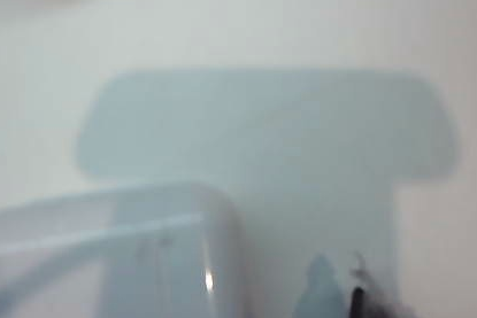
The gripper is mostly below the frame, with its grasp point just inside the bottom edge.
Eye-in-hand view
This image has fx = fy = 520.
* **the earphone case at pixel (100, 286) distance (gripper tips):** 11 mm
